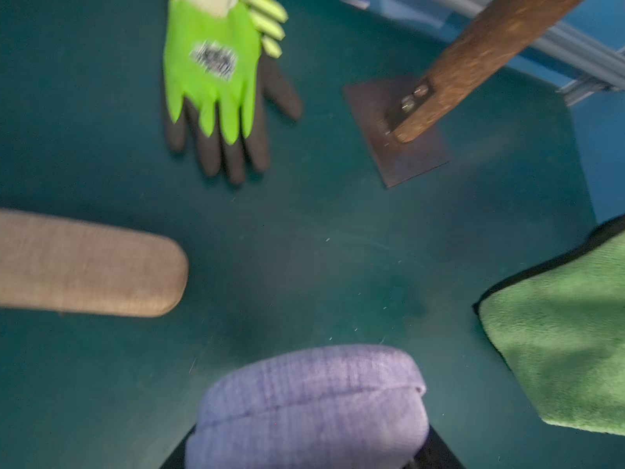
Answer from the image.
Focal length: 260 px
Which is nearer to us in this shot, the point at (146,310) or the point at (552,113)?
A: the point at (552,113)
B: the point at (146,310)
B
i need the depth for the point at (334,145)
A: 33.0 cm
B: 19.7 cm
A
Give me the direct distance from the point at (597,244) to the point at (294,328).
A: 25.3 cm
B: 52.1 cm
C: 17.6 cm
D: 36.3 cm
A
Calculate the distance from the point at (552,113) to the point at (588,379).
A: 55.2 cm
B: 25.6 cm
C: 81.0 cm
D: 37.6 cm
A
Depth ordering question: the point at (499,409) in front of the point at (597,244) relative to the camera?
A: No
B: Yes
A
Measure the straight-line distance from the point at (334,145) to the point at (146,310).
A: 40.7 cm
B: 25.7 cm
B
